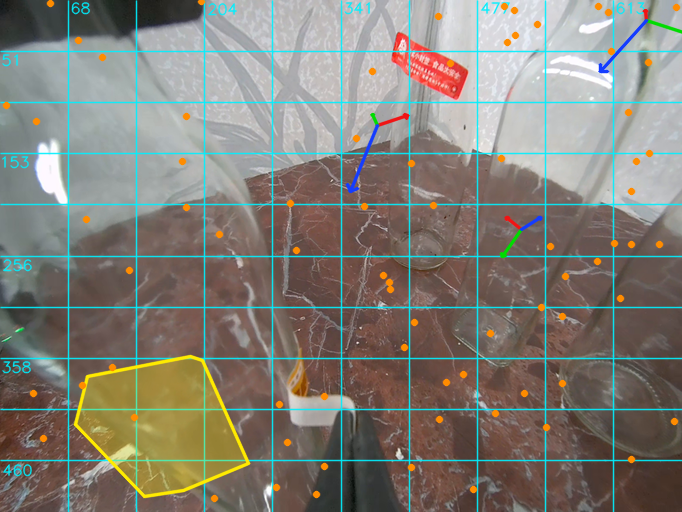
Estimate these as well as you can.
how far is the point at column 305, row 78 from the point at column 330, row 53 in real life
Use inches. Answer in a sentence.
It's about 2.5 inches.
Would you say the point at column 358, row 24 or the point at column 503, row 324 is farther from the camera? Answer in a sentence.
The farther one is the point at column 358, row 24.
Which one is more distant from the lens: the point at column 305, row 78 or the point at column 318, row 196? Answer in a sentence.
The point at column 305, row 78 is deeper.
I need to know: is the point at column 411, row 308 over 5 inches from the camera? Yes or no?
yes
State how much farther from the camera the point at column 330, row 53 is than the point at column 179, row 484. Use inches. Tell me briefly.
Just about 14.3 inches.
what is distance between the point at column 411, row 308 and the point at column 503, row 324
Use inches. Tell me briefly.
Straight line: 3.6 inches.
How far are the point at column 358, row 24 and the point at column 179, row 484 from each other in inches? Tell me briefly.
Approximately 26.6 inches.
